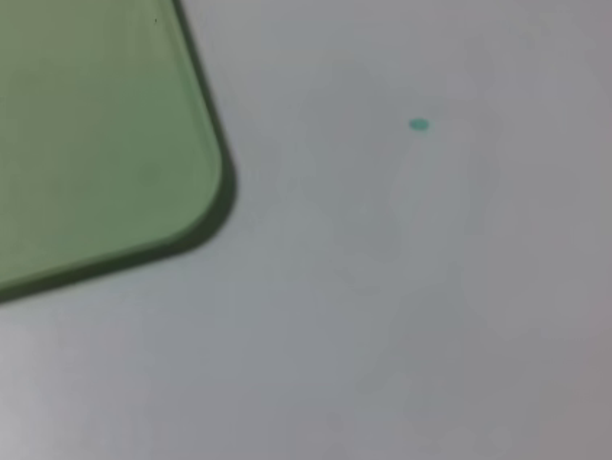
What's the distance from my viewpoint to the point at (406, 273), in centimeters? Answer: roughly 34.8cm
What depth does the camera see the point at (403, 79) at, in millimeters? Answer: roughly 386mm
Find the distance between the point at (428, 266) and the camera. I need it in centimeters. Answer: roughly 35.0cm
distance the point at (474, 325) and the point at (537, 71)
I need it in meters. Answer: roughly 0.120m
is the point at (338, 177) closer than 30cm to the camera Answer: no
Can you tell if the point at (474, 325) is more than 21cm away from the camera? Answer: yes
